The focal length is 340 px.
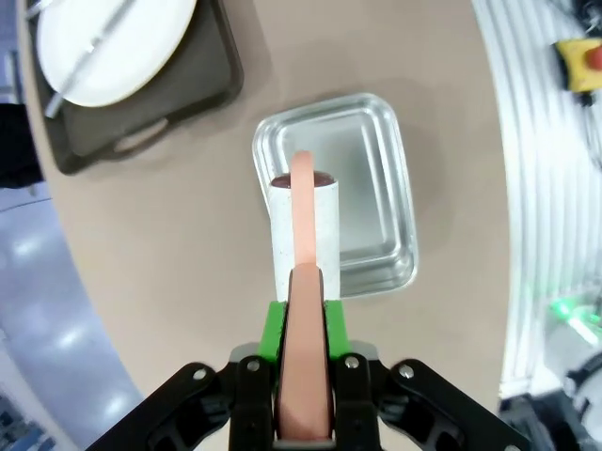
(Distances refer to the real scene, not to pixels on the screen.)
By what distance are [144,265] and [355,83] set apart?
1.119ft

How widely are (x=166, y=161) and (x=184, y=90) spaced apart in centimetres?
8.4

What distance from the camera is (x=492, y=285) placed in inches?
14.04

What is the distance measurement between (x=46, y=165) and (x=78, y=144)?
8.7 cm

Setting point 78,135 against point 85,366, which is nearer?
point 78,135

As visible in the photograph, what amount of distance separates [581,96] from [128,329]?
2.631 ft

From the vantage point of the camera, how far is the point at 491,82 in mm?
287

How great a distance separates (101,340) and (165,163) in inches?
67.01

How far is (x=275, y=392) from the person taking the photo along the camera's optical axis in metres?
0.10

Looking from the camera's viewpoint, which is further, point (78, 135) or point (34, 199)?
point (34, 199)

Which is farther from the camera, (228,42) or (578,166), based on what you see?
(578,166)

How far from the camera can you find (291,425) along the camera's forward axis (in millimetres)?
86

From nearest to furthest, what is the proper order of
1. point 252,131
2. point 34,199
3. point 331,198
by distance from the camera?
point 331,198
point 252,131
point 34,199

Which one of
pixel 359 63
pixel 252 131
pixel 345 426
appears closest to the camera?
pixel 345 426

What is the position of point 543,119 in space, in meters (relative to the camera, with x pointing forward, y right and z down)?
(0.408, 0.371, -0.169)

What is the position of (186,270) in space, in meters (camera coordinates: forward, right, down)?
(0.412, -0.142, 0.050)

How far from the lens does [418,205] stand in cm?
34.3

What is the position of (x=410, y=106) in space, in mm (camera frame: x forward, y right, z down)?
(312, 109, -123)

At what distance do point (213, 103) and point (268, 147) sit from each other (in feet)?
0.28

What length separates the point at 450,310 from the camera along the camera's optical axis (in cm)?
37.5

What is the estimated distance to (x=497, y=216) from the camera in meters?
0.33

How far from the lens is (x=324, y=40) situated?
30.3 cm

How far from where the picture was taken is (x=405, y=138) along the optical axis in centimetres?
32.3
